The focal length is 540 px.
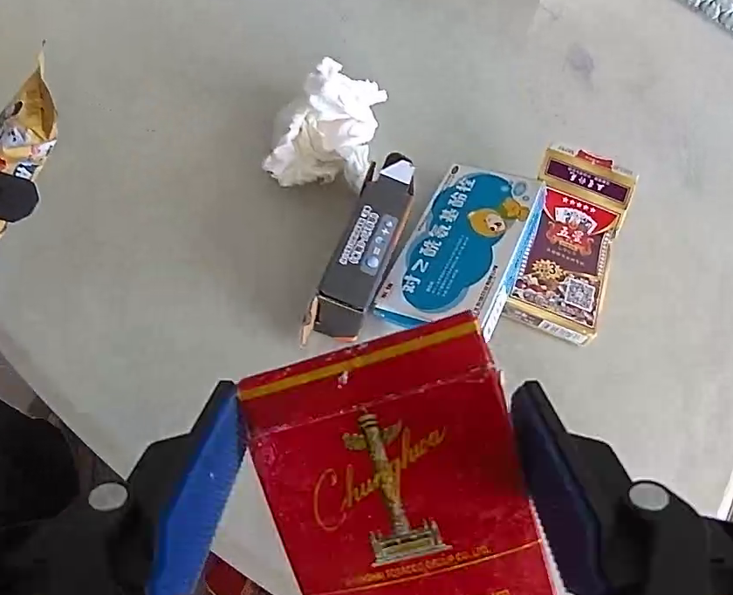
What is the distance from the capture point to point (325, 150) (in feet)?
1.01

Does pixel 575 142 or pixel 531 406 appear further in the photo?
pixel 575 142

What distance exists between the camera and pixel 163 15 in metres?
0.39

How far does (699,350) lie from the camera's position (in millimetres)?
306

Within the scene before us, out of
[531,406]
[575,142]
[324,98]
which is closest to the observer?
[531,406]

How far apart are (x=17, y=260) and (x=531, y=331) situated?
12.91 inches

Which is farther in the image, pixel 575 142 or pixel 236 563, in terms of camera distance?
pixel 575 142

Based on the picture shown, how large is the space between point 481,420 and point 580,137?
1.085 feet

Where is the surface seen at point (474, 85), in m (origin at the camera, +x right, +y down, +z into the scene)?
(0.082, -0.161, 0.380)

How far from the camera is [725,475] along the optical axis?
27.3 cm

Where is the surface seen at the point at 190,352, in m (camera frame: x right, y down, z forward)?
(-0.097, 0.031, 0.285)

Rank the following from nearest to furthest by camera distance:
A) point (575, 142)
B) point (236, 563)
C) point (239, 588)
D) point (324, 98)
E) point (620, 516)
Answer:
1. point (620, 516)
2. point (236, 563)
3. point (324, 98)
4. point (575, 142)
5. point (239, 588)

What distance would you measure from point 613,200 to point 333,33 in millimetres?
252

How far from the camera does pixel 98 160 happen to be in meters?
0.33

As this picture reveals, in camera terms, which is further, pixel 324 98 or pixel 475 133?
pixel 475 133

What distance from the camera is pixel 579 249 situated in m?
0.31

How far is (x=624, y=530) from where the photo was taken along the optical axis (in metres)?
0.07

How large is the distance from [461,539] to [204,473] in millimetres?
53

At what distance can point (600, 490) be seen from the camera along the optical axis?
77 mm

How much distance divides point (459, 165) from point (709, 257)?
0.663 feet

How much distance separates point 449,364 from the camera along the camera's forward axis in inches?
4.20

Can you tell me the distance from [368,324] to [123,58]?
0.29m

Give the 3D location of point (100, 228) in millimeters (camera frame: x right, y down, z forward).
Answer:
(-169, -42, 310)
